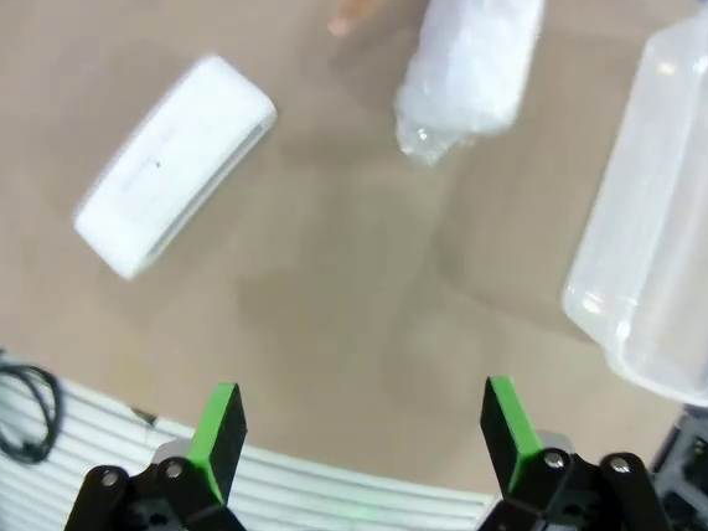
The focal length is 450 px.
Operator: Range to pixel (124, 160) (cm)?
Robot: The depth is 22.3 centimetres.
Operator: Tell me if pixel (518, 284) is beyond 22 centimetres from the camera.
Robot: Yes.
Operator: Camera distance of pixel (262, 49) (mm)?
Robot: Depth: 287 millimetres.
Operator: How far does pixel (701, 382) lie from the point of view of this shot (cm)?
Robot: Depth: 33.2 centimetres.
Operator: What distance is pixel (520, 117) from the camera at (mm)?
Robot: 330 millimetres.
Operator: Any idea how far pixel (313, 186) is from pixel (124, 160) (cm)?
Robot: About 13.4 centimetres.
